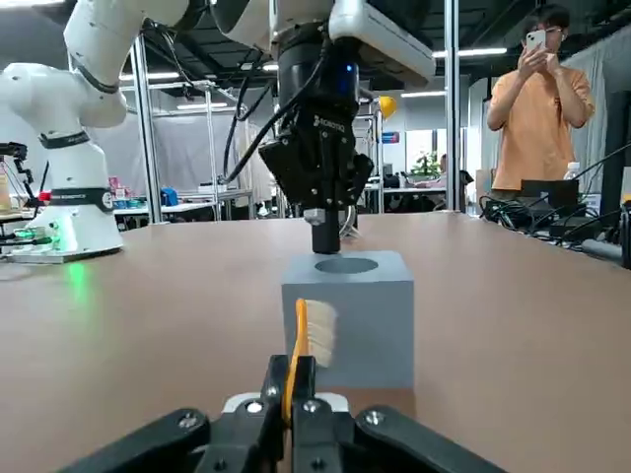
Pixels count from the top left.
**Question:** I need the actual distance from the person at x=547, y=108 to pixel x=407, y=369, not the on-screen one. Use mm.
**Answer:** 2022 millimetres or so.

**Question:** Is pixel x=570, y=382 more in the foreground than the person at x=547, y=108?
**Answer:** Yes.

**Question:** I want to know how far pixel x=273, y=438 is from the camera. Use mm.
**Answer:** 106 millimetres or so.

